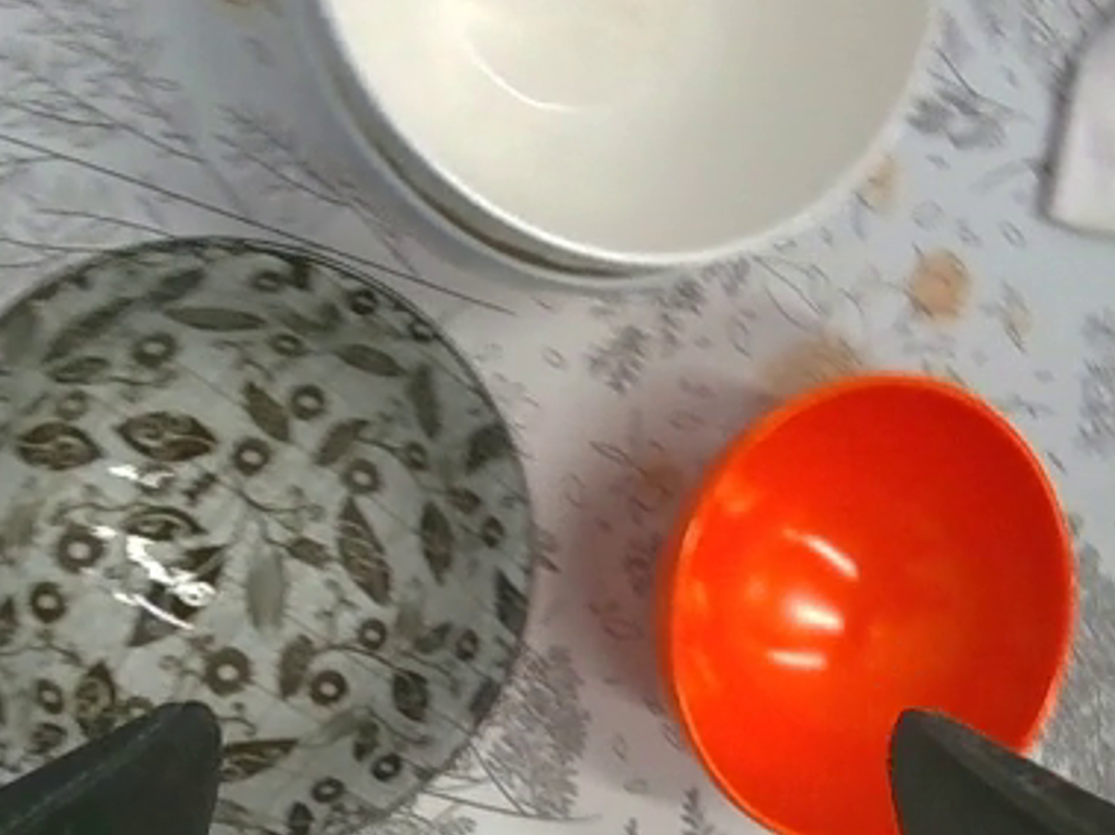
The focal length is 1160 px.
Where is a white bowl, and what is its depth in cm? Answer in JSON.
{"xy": [619, 39], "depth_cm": 25.6}
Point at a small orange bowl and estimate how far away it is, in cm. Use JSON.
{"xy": [872, 607], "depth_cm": 29.8}
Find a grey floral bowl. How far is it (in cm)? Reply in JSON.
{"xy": [210, 542], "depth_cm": 25.8}
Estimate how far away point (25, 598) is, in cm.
23.4
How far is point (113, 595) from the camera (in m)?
0.25
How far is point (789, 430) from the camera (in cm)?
26.2
